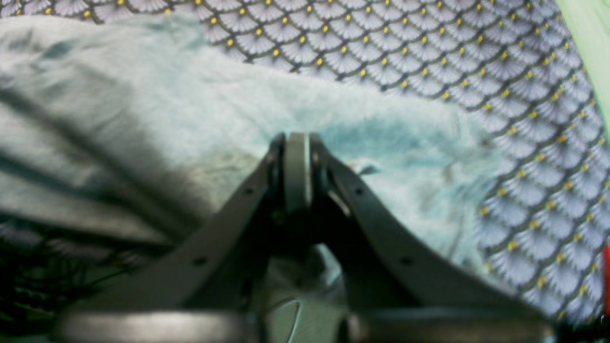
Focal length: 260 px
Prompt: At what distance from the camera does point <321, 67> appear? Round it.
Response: 0.22 metres

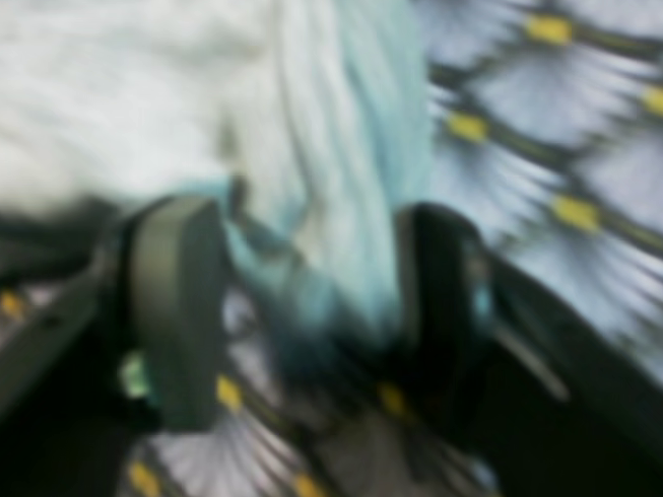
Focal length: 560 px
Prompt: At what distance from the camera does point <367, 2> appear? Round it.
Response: 0.12 metres

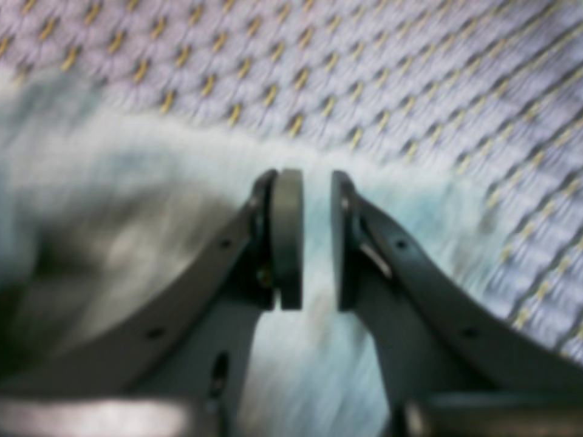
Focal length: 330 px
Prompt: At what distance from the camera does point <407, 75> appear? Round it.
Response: 0.24 metres

